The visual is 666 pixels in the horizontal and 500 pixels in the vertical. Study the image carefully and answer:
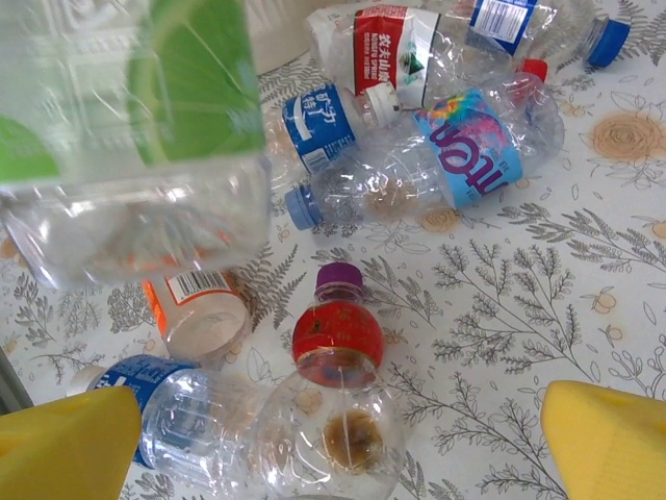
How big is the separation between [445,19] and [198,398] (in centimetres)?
31.4

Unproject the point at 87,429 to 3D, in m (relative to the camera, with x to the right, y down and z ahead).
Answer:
(-0.047, 0.034, 0.076)

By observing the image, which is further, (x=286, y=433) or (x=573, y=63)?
(x=573, y=63)

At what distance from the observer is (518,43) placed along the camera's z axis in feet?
1.027

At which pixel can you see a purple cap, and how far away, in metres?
(339, 275), 0.270 metres

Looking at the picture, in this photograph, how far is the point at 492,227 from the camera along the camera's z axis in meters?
0.288

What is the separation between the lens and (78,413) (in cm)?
7.6

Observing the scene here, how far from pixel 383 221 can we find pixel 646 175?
18.1cm

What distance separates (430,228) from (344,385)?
14.2cm

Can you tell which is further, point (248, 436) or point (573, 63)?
point (573, 63)

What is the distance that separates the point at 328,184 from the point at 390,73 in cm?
11.5

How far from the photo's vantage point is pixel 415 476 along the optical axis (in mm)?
232

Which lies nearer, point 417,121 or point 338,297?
point 338,297

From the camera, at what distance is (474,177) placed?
0.859 feet

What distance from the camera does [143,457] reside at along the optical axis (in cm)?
23.7

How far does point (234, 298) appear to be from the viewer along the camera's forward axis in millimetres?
279

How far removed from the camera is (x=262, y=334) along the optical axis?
1.001ft

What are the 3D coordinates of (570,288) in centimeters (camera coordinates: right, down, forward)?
(14.7, 2.4, 25.3)
